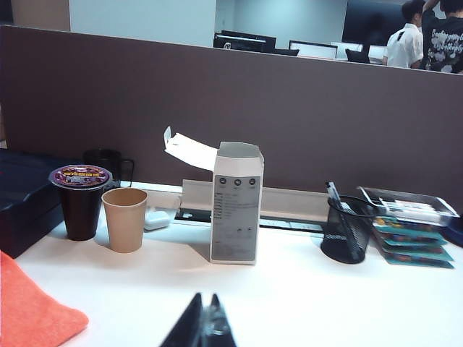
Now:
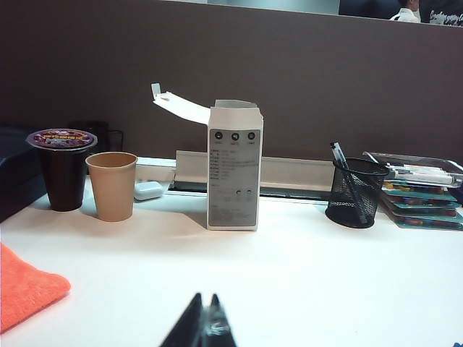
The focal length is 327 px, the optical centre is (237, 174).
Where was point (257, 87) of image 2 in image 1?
[260, 124]
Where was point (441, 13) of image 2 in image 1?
[443, 32]
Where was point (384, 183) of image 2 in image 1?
[376, 220]
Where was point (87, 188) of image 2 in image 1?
[100, 217]
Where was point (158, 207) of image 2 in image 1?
[165, 238]
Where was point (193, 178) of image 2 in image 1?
[198, 206]
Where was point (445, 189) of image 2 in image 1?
[434, 226]
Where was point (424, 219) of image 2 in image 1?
[412, 256]
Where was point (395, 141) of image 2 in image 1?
[389, 175]
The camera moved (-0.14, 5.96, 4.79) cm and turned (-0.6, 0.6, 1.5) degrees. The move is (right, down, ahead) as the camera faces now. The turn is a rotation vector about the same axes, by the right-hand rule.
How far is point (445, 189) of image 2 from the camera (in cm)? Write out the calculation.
In image 1: (434, 226)
Lens distortion: small
With the camera's turn undone = (434, 226) rotated by (0.6, -0.6, -1.5) degrees = (430, 217)
Parallax in y = 217 − 189 = 28 px
Pixels from centre = 217 − 174 = 43 px
Depth = (focal length × move down − pixels from centre × move ahead) / parallax = (327 × 5.96 − 43 × 4.79) / 28 = (1948.92 − 205.97) / 28 = 1742.95 / 28 = 62.2 cm
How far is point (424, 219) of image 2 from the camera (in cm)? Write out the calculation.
In image 1: (412, 256)
Lens distortion: small
With the camera's turn undone = (412, 256) rotated by (0.6, -0.6, -1.5) degrees = (409, 247)
Parallax in y = 247 − 219 = 28 px
Pixels from centre = 247 − 174 = 73 px
Depth = (focal length × move down − pixels from centre × move ahead) / parallax = (327 × 5.96 − 73 × 4.79) / 28 = (1948.92 − 349.67) / 28 = 1599.25 / 28 = 57.1 cm
